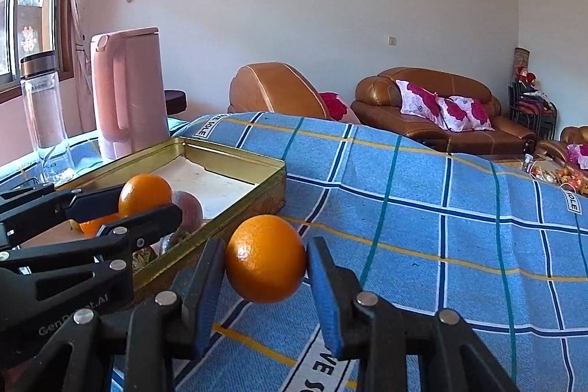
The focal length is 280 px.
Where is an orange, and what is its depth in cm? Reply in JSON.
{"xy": [264, 254], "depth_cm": 10.9}
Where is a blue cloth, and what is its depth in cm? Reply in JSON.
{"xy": [431, 230], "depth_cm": 27.8}
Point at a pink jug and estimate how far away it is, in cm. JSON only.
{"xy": [127, 60], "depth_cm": 37.0}
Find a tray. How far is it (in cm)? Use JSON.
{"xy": [223, 161], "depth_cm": 39.7}
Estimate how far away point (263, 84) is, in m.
1.348
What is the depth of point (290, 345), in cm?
16.8
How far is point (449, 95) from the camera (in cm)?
238.1
